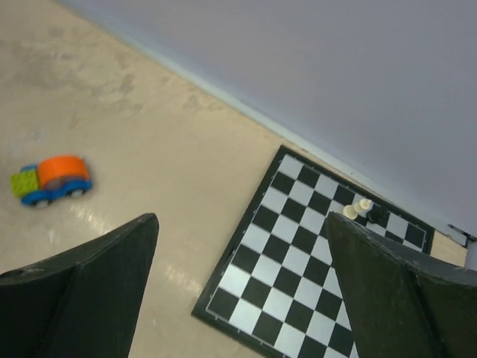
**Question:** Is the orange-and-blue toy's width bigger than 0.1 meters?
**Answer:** No.

